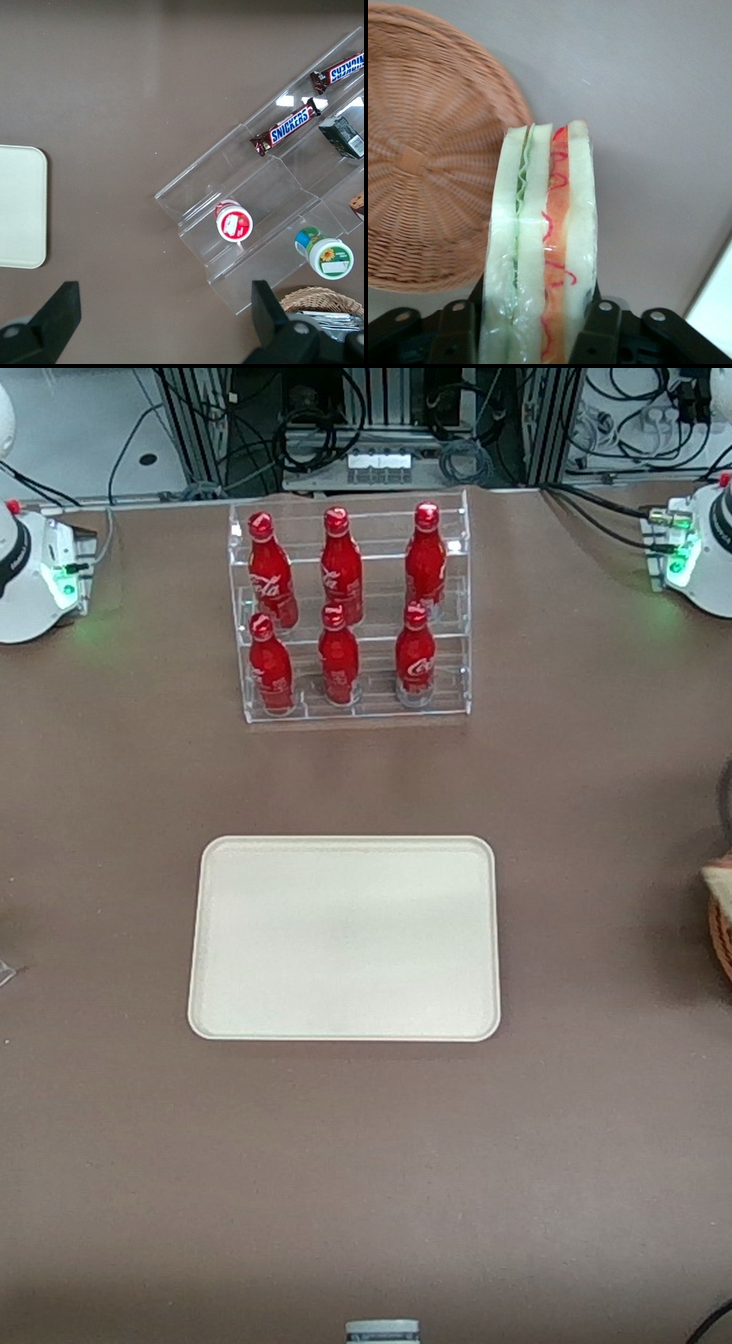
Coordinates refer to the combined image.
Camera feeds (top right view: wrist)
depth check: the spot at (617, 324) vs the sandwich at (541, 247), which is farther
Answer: sandwich at (541, 247)
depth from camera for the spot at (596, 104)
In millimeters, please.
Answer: 328
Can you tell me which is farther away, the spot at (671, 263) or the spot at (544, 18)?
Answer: spot at (671, 263)
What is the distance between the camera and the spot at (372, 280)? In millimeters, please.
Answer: 337
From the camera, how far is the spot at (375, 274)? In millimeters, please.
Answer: 344
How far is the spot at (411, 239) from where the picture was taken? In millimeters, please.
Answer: 367
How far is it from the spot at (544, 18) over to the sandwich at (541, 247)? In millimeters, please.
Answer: 269
